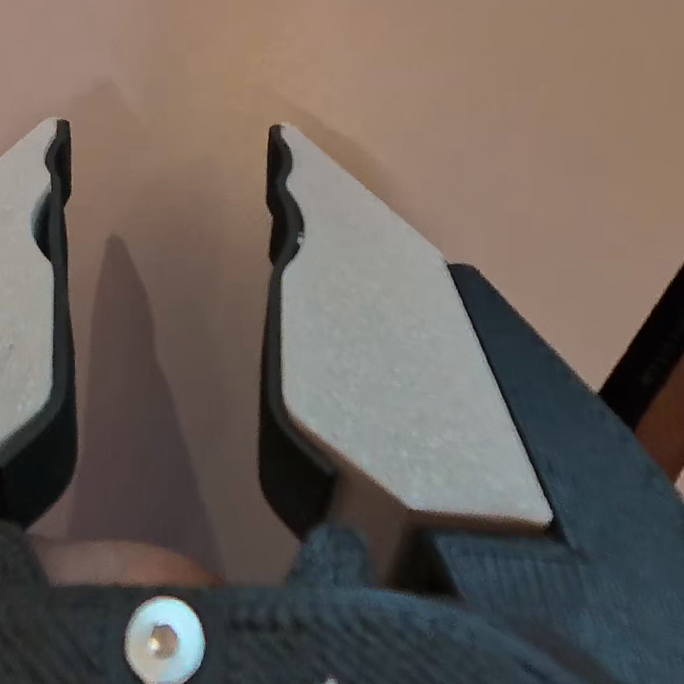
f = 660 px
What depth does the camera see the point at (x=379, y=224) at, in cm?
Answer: Approximately 10.4 centimetres.
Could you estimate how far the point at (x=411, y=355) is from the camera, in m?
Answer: Somewhere near 0.086 metres.
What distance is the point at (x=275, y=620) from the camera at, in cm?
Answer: It's about 5.8 centimetres away.
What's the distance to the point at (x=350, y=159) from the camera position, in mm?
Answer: Roughly 178 millimetres.
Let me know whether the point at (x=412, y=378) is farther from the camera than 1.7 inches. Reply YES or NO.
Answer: YES
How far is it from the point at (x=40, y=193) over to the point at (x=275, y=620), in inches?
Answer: Approximately 2.8 inches.
